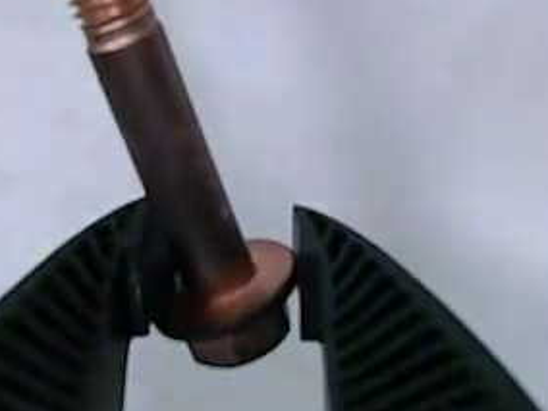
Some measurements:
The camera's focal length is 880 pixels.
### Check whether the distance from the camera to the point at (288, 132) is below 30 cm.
Yep.

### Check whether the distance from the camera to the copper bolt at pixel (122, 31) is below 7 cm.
Nope.

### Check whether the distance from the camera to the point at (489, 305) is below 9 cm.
Nope.

